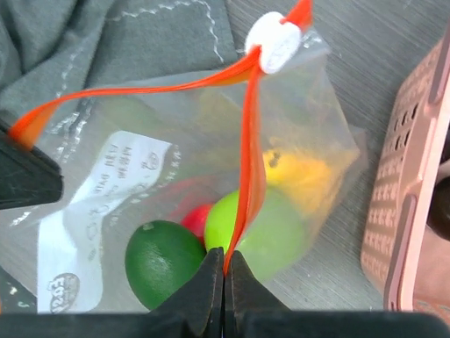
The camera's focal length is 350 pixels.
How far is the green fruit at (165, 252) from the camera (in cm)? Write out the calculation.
Real size ~ 5.9 cm
Endpoints: (129, 283), (189, 232)
Size in pixels = sqrt((189 - 129)**2 + (283 - 232)**2) = 79 px
Distance from the camera = focal length * real size / size in pixels = 350 * 5.9 / 79 = 26.1 cm
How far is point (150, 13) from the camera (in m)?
0.375
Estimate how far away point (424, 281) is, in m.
0.369
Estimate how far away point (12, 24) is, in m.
0.370
